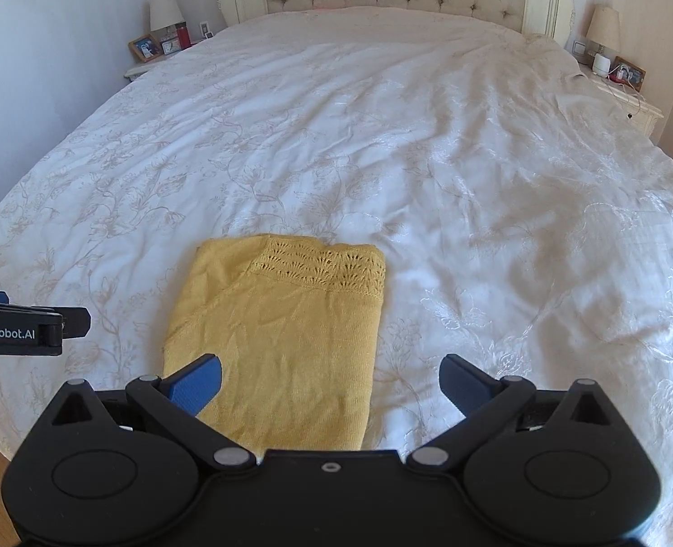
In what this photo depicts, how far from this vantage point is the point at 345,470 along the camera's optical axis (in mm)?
53

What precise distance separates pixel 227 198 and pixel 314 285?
0.216 metres

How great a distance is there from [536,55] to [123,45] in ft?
6.534

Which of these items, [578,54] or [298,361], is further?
[578,54]

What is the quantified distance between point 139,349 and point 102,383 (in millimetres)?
59

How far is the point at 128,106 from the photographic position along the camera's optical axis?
704mm

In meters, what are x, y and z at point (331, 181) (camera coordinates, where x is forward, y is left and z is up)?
(0.454, 0.007, 0.127)

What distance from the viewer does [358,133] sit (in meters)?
0.514

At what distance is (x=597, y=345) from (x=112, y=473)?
36.2cm

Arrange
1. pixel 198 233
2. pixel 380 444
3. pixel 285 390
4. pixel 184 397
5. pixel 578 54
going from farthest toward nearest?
pixel 578 54
pixel 198 233
pixel 285 390
pixel 380 444
pixel 184 397

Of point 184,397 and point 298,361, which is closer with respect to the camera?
point 184,397

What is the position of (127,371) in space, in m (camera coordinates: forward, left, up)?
(0.291, 0.219, -0.102)

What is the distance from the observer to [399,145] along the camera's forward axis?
19.59 inches

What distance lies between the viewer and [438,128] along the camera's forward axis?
0.536 metres

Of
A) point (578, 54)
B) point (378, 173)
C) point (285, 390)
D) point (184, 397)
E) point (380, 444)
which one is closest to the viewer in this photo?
point (184, 397)

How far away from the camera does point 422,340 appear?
0.295 meters

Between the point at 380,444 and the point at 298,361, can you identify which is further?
the point at 298,361

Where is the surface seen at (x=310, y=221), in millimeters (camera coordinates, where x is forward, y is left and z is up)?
(409, 32, 64)

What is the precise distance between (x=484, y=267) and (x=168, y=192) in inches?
18.07

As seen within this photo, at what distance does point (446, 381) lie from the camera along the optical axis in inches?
4.65

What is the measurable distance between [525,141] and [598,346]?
1.324ft

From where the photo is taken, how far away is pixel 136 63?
138.6cm
